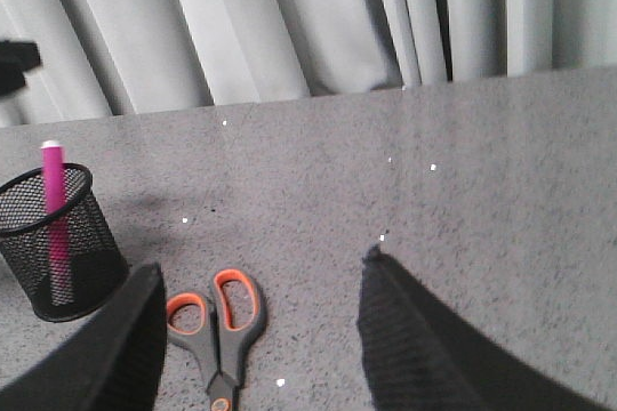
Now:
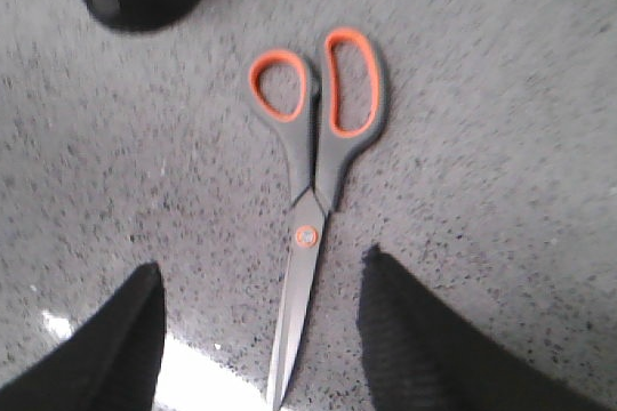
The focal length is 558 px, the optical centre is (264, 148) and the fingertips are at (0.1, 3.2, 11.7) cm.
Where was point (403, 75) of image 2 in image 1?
[272, 289]
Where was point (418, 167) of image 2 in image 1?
[295, 340]
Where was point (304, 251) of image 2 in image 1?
out of view
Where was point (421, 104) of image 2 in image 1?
[287, 302]
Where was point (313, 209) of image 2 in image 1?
[222, 386]
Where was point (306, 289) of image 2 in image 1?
out of view
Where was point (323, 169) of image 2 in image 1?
[225, 357]
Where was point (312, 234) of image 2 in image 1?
[225, 403]
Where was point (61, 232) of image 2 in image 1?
out of view
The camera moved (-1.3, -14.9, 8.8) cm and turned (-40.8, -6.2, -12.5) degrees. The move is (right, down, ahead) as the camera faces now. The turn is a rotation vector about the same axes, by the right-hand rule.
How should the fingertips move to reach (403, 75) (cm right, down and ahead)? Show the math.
In image 1: (272, 289)
Lens distortion: small
With the camera's turn undone = (272, 289) rotated by (40.8, 6.2, 12.5) degrees = (352, -123)
Parallax in y = -123 - 75 = -198 px
Pixels from centre = -123 - 148 = -271 px
Depth = (focal length × move down - pixels from centre × move ahead) / parallax = (558 × (-14.9) - (-271) × 8.8) / (-198) = (-8314.2 - (-2384.8)) / (-198) = -5929.4 / (-198) = 29.9 cm
Right of the camera = (x - centre x) × depth / focal length = (403 - 264) × 29.9 / 558 = 7.4 cm
Down from the camera = (y - centre y) × depth / focal length = (75 - 148) × 29.9 / 558 = -3.9 cm
From the fingertips = (right, down, depth) - fingertips = (7.4, -3.9, 29.9) - (0.1, 3.2, 11.7) = (7.3, -7.1, 18.2) cm
Would closing now pinch that exact spot? no
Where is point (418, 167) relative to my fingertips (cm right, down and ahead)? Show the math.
In image 1: (295, 340)
Lens distortion: small
With the camera's turn undone = (295, 340) rotated by (40.8, 6.2, 12.5) degrees = (361, -63)
Parallax in y = -63 - 167 = -230 px
Pixels from centre = -63 - 148 = -211 px
Depth = (focal length × move down - pixels from centre × move ahead) / parallax = (558 × (-14.9) - (-211) × 8.8) / (-230) = (-8314.2 - (-1856.8)) / (-230) = -6457.4 / (-230) = 28.1 cm
Right of the camera = (x - centre x) × depth / focal length = (418 - 264) × 28.1 / 558 = 7.8 cm
Down from the camera = (y - centre y) × depth / focal length = (167 - 148) × 28.1 / 558 = 1.0 cm
From the fingertips = (right, down, depth) - fingertips = (7.8, 1.0, 28.1) - (0.1, 3.2, 11.7) = (7.7, -2.2, 16.4) cm
Would closing now pinch that exact spot? no
